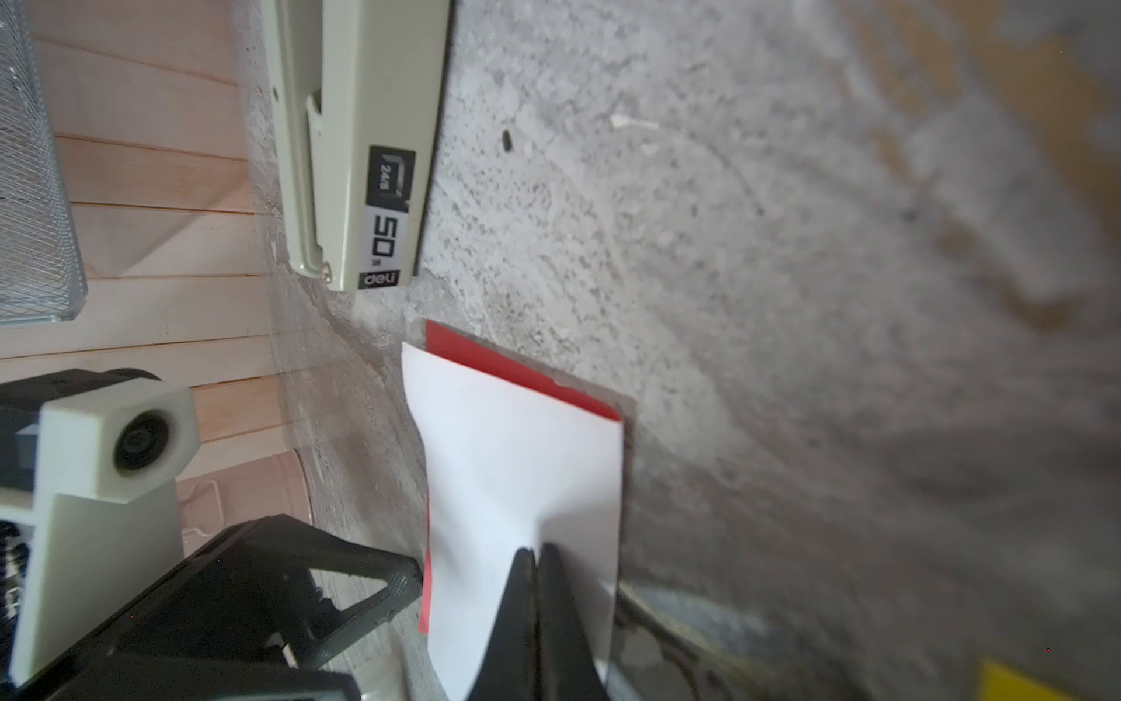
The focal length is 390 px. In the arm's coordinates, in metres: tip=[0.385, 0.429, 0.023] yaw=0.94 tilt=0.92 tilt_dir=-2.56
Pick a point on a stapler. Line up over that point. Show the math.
Stapler: pixel (356, 54)
Spot straight below the gripper: (547, 556)
Error right in the image ≈ -0.035 m
Error up in the image ≈ 0.111 m
Image right, in the arm's axes = (cos(yaw), sin(yaw)) = (cos(0.94), sin(0.94)) = (0.590, 0.808)
Image up, in the arm's axes = (-sin(yaw), cos(yaw)) = (-0.808, 0.590)
Move = error right * image right + error up * image up = -0.035 * (0.590, 0.808) + 0.111 * (-0.808, 0.590) = (-0.110, 0.037) m
Target = tip + move = (0.385, 0.429) + (-0.110, 0.037) = (0.275, 0.466) m
Distance to move = sqrt((-0.110)^2 + 0.037^2) = 0.116 m
Lined up before the move (within 0.02 m)? 0.116 >= 0.02, so no
